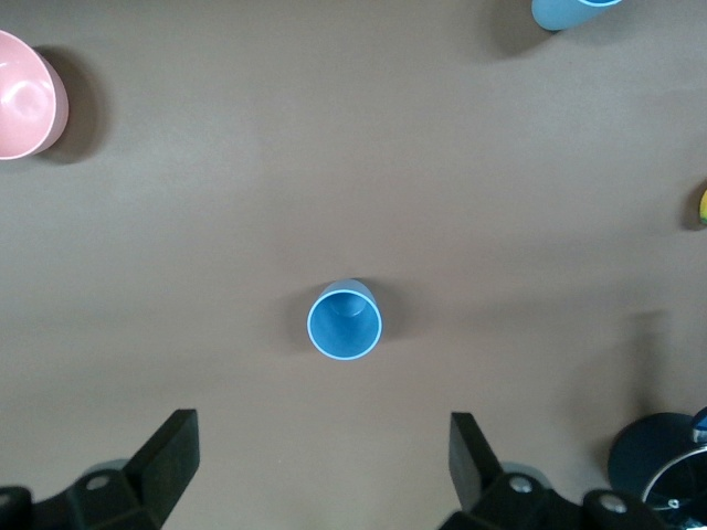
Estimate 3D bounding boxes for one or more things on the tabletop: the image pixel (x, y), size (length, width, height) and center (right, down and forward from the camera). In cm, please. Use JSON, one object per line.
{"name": "blue cup", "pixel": [345, 322], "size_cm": [7.7, 7.6, 9.7], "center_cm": [-1.1, 5.4, 50.5]}

